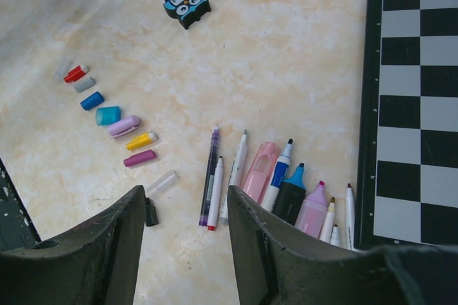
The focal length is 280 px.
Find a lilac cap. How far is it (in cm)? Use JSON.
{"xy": [127, 125], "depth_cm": 35.9}
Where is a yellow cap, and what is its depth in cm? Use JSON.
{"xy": [145, 138], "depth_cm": 35.3}
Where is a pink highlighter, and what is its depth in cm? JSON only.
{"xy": [260, 171], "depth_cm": 30.3}
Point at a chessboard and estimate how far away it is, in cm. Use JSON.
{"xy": [410, 173], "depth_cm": 25.5}
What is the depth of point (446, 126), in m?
0.26
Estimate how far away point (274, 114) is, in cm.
32.9
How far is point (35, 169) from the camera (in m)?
0.40
